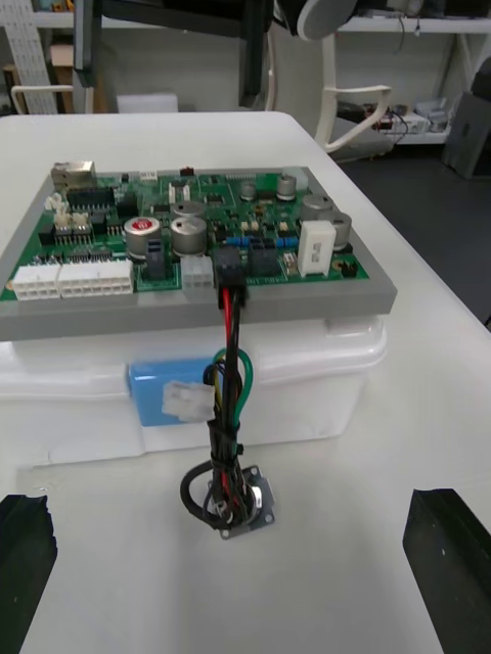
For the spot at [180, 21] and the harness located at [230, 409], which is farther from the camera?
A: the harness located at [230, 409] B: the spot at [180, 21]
B

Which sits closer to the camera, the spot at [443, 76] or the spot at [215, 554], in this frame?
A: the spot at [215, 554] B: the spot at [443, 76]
A

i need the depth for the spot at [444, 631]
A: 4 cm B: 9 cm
B

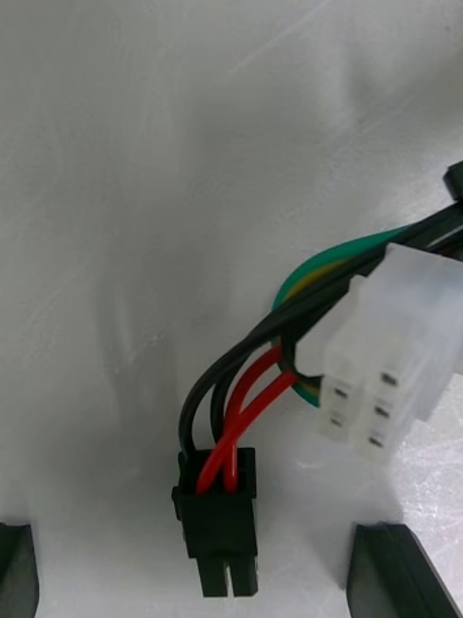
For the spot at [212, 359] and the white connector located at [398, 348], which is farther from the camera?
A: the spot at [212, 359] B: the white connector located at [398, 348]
A

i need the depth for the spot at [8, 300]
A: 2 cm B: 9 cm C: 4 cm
B

